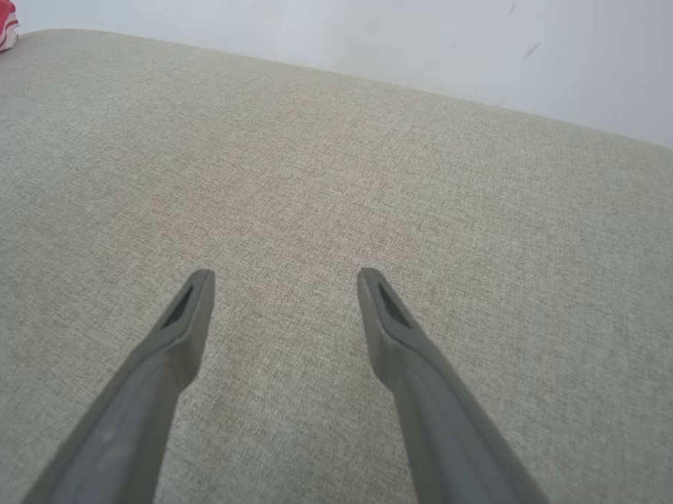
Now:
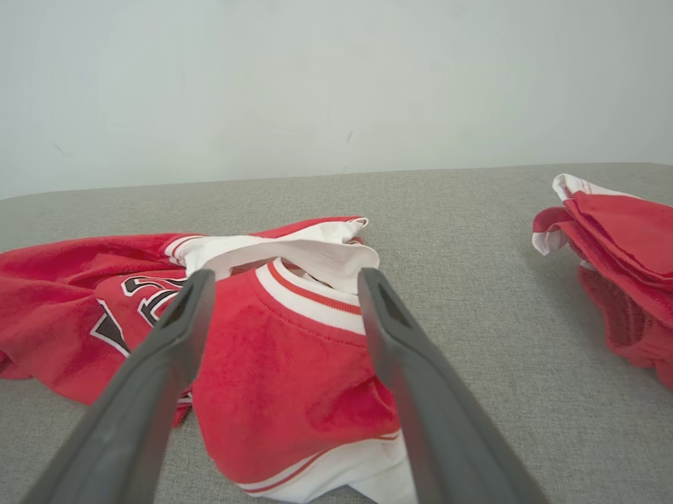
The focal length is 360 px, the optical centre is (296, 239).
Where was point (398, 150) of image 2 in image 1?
[597, 94]
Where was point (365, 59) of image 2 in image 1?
out of view
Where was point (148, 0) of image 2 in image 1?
out of view
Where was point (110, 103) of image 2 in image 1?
out of view
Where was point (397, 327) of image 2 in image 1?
on the gripper
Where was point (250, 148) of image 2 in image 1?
[371, 31]
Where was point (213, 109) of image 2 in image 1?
out of view
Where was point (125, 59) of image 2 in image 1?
out of view
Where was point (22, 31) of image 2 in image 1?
out of view
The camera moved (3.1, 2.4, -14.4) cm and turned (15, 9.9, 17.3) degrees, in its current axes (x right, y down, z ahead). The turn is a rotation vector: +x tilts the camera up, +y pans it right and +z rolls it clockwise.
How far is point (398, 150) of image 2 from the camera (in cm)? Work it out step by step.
In image 1: (597, 94)
Lens distortion: too large to triangulate
Depth by eye ≈ 57.9 cm
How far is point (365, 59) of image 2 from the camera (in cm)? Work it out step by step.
In image 1: out of view, so can't triangulate
Depth by eye ≈ 51.3 cm
